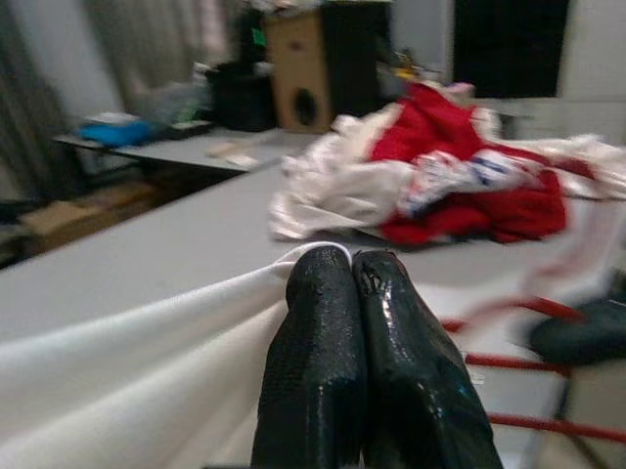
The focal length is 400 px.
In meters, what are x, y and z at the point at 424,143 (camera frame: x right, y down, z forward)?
(0.163, -0.144, 0.596)

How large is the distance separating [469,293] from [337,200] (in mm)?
213

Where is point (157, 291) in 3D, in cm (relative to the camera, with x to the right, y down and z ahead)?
(-20.0, 6.9, 49.3)

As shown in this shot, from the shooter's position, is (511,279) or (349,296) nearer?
(349,296)

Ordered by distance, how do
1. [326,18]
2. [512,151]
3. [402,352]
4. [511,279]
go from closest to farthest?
[402,352]
[511,279]
[512,151]
[326,18]

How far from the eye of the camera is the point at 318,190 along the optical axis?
0.58m

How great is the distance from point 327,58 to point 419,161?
2.076ft

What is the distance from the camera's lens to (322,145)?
72.1cm

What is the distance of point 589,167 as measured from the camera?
602mm

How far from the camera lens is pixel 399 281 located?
7.5cm

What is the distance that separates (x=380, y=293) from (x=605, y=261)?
0.48 metres

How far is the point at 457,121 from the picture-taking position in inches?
23.61

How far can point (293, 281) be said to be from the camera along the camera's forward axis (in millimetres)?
80

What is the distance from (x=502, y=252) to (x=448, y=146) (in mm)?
188

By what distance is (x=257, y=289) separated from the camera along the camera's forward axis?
0.10 metres

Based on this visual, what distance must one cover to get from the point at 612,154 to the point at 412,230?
0.42 meters

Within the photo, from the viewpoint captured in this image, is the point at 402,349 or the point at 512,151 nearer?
the point at 402,349

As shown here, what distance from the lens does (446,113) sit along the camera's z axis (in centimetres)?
61.9

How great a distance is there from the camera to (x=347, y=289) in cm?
7.3

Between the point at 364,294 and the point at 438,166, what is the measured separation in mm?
485

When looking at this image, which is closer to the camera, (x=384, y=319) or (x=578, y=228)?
(x=384, y=319)

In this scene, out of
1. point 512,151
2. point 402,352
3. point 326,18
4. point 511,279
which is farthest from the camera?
point 326,18

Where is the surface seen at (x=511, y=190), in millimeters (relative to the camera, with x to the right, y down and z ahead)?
(237, -58, 475)
